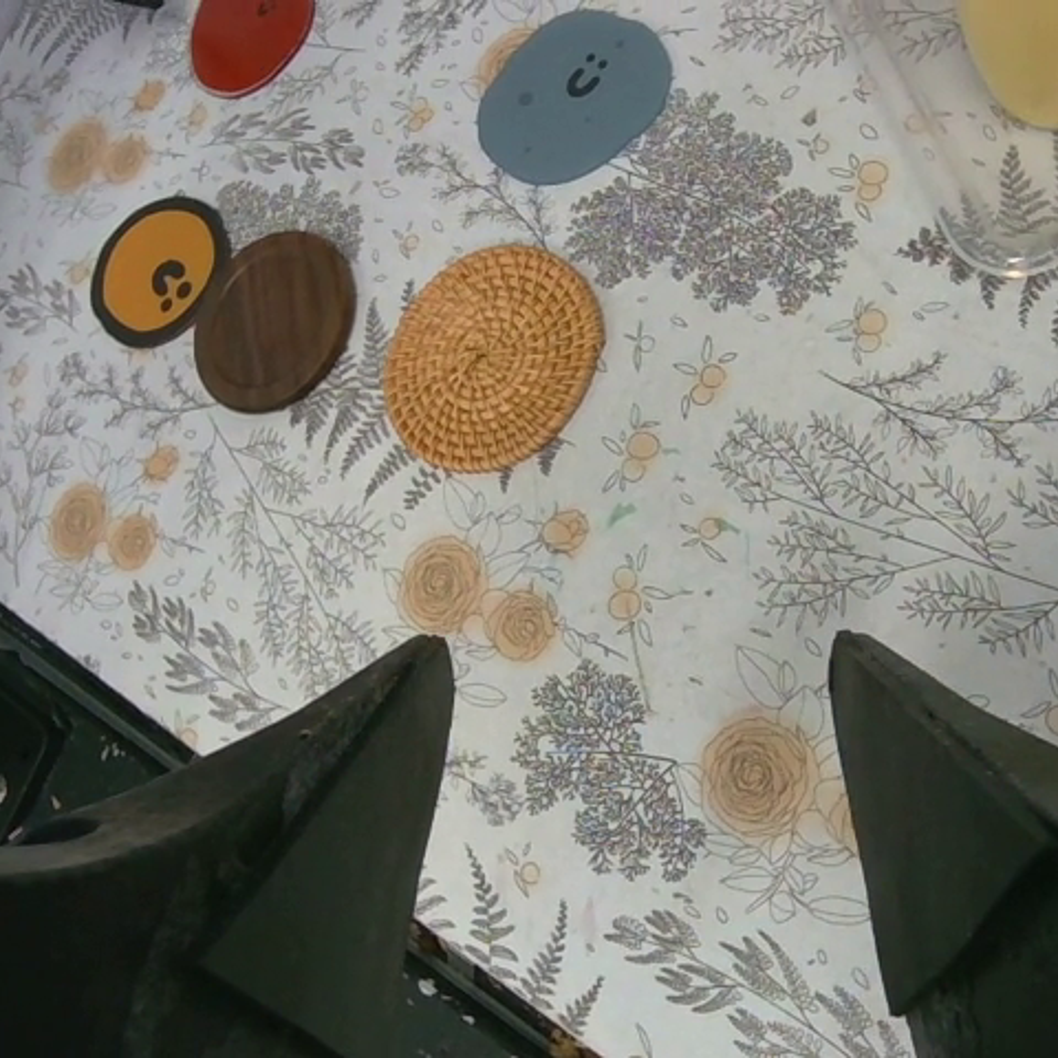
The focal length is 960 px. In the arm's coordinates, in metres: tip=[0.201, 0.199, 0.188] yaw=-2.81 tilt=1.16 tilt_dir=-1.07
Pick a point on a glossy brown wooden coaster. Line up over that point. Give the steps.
Glossy brown wooden coaster: at (274, 325)
Going straight down, the gripper lands at: (849, 726)
Gap right in the picture ~ -0.250 m
Gap up in the picture ~ 0.187 m
Picture right, in the arm's axes = (cos(yaw), sin(yaw)) = (cos(-2.81), sin(-2.81)) = (-0.946, -0.326)
Picture up, in the arm's axes = (-sin(yaw), cos(yaw)) = (0.326, -0.946)
Move = gap right * picture right + gap up * picture up = -0.250 * (-0.946, -0.326) + 0.187 * (0.326, -0.946) = (0.297, -0.095) m
Target = tip + move = (0.201, 0.199) + (0.297, -0.095) = (0.498, 0.104) m
Distance to move = sqrt(0.297**2 + (-0.095)**2) = 0.312 m
Lined up already (within 0.02 m)? 0.312 >= 0.02, so no
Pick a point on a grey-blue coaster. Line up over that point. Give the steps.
Grey-blue coaster: at (574, 100)
Going straight down, the gripper lands at: (849, 726)
Gap right in the picture ~ -0.101 m
Gap up in the picture ~ 0.269 m
Picture right, in the arm's axes = (cos(yaw), sin(yaw)) = (cos(-2.81), sin(-2.81)) = (-0.946, -0.326)
Picture up, in the arm's axes = (-sin(yaw), cos(yaw)) = (0.326, -0.946)
Move = gap right * picture right + gap up * picture up = -0.101 * (-0.946, -0.326) + 0.269 * (0.326, -0.946) = (0.183, -0.222) m
Target = tip + move = (0.201, 0.199) + (0.183, -0.222) = (0.384, -0.023) m
Distance to move = sqrt(0.183**2 + (-0.222)**2) = 0.288 m
Lined up already (within 0.02 m)? 0.288 >= 0.02, so no
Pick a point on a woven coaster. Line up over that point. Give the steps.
Woven coaster: at (494, 347)
Going straight down, the gripper lands at: (849, 726)
Gap right in the picture ~ -0.134 m
Gap up in the picture ~ 0.156 m
Picture right, in the arm's axes = (cos(yaw), sin(yaw)) = (cos(-2.81), sin(-2.81)) = (-0.946, -0.326)
Picture up, in the arm's axes = (-sin(yaw), cos(yaw)) = (0.326, -0.946)
Move = gap right * picture right + gap up * picture up = -0.134 * (-0.946, -0.326) + 0.156 * (0.326, -0.946) = (0.178, -0.104) m
Target = tip + move = (0.201, 0.199) + (0.178, -0.104) = (0.379, 0.095) m
Distance to move = sqrt(0.178**2 + (-0.104)**2) = 0.206 m
Lined up already (within 0.02 m)? 0.206 >= 0.02, so no
